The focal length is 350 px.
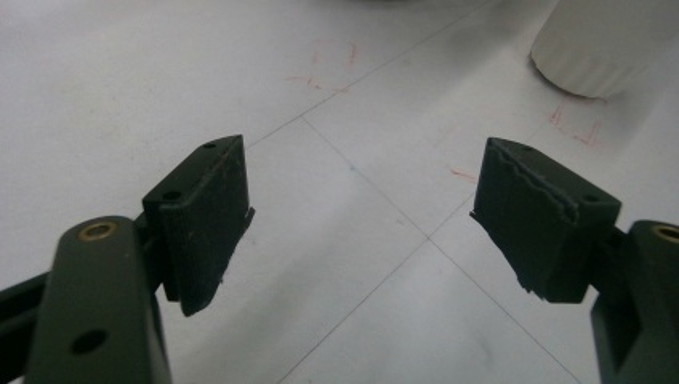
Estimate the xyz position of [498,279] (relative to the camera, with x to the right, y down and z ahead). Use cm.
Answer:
(7.1, 3.9, 15.4)

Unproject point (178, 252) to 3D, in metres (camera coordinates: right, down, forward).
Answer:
(-0.035, 0.013, 0.075)

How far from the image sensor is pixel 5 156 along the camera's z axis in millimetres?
160

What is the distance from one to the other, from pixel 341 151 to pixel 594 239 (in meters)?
0.123

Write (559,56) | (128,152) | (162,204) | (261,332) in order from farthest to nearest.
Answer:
1. (559,56)
2. (128,152)
3. (261,332)
4. (162,204)

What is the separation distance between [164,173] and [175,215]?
0.345 ft

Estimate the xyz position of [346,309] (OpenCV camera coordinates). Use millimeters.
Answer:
(3, 48, 142)

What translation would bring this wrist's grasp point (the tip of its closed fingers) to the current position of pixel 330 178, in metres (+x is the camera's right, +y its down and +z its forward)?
(-0.009, -0.002, 0.064)

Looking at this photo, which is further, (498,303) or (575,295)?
(498,303)

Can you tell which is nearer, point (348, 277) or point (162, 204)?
point (162, 204)

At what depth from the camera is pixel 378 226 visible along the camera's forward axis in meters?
0.161

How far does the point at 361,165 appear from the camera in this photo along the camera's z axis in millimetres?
177

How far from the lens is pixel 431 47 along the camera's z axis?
22.6 centimetres

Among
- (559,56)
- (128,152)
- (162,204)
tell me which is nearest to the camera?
(162,204)

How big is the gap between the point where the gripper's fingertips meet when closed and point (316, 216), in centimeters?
5.7

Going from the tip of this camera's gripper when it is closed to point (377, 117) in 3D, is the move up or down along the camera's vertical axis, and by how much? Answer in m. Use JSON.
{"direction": "up", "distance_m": 0.037}

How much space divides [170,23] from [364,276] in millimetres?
195

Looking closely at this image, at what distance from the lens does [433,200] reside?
17.1cm

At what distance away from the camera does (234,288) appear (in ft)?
0.464

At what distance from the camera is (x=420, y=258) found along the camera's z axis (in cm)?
15.6

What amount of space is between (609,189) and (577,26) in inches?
3.51

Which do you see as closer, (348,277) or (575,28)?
(348,277)

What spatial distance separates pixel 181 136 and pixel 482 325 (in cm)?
16.5

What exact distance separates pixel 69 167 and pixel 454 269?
18.3 centimetres

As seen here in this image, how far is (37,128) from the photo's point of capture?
169mm

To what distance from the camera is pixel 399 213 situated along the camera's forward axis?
0.543 ft

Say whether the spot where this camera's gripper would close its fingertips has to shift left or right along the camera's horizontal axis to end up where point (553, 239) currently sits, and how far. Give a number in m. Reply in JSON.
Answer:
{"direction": "right", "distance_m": 0.044}
